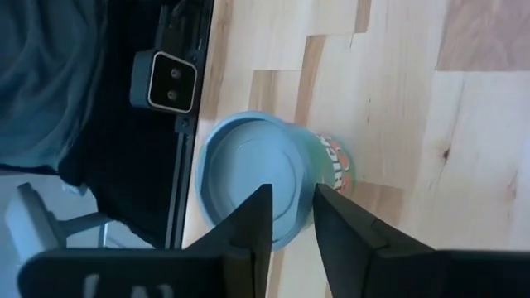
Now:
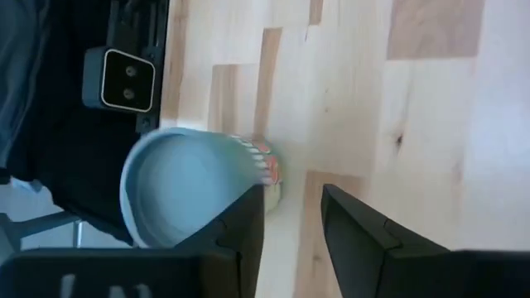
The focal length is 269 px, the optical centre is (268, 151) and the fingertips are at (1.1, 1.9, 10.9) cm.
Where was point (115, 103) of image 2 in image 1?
[160, 104]
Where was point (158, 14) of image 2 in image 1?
[201, 19]
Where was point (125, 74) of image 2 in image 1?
[170, 75]
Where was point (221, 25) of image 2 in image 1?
[263, 31]
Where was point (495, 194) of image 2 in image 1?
out of view
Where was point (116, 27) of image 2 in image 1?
[164, 31]
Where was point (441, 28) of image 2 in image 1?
[498, 40]
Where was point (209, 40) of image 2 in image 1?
[250, 45]
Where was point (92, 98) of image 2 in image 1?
[139, 99]
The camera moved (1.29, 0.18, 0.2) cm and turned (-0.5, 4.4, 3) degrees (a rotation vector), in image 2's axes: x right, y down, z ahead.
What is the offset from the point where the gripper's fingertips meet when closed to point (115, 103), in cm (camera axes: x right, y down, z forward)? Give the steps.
Match in image 1: (160, 104)
Lens distortion: small
With the camera's turn undone = (160, 104) rotated by (0.5, -4.4, -3) degrees = (133, 106)
Shift in x = 133 - 115 = 18 px
Pixels from centre = 133 - 268 = -135 px
Depth = (focal length * move right - pixels from centre * move ahead) / shift = (269 * 1.29 - (-135) * 0.2) / 18 = (347.01 - (-27)) / 18 = 374.01 / 18 = 20.8 cm
Right of the camera = (x - centre x) * depth / focal length = (115 - 268) * 20.8 / 269 = -11.8 cm
Down from the camera = (y - centre y) * depth / focal length = (103 - 151) * 20.8 / 269 = -3.7 cm
From the fingertips = (right, down, depth) - fingertips = (-11.8, -3.7, 20.8) - (1.1, 1.9, 10.9) = (-12.9, -5.6, 9.9) cm
Between the fingers? no
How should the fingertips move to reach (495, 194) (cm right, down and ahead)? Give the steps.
Match in image 1: out of view, so can't triangulate
Estimated depth ~ 14.1 cm
Right of the camera ~ 12.1 cm
Down from the camera ~ 2.3 cm
From the fingertips = (right, down, depth) - fingertips = (12.1, 2.3, 14.1) - (1.1, 1.9, 10.9) = (11.0, 0.4, 3.2) cm
Between the fingers? no
